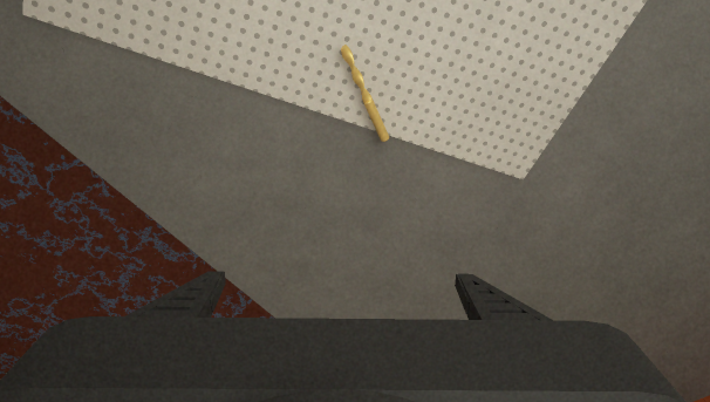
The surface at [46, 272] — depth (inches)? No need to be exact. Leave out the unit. 65
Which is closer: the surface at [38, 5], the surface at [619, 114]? surface at [38, 5]
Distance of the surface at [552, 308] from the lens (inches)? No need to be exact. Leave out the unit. 25
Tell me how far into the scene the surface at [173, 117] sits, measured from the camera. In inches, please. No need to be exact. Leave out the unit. 17
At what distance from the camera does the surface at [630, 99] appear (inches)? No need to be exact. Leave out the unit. 18
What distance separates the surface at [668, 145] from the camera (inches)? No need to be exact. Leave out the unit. 20
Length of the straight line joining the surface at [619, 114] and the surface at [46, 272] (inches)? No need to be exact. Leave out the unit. 71
